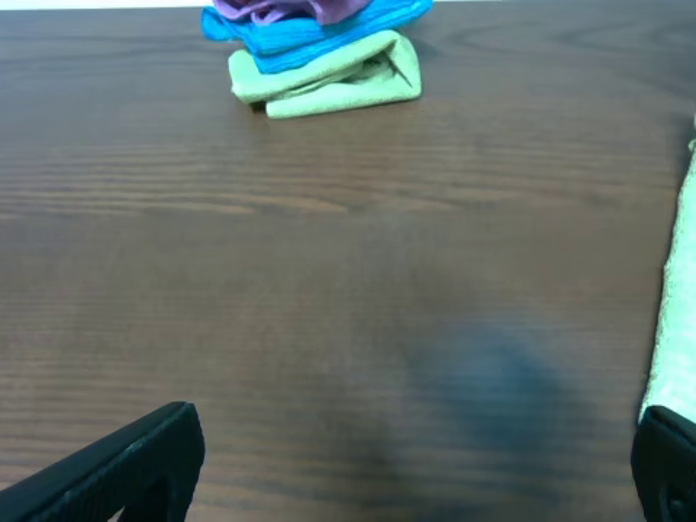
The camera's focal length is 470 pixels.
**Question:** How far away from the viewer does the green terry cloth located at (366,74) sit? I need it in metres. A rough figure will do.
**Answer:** 0.39

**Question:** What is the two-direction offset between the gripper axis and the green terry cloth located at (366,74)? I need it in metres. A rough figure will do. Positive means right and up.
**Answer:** [-0.04, 0.04]

